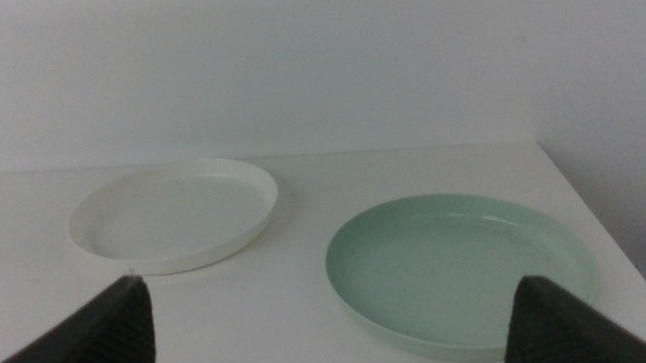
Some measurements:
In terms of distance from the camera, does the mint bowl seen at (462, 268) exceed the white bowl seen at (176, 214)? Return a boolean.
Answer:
False
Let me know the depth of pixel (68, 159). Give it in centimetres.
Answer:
Around 64.3 centimetres
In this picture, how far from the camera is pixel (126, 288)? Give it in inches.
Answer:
Around 4.2 inches
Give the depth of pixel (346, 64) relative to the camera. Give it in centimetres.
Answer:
Around 60.2 centimetres
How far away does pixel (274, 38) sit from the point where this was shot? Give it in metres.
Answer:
Around 0.588 metres
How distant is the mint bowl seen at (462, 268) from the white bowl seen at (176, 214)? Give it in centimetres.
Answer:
Around 26.1 centimetres
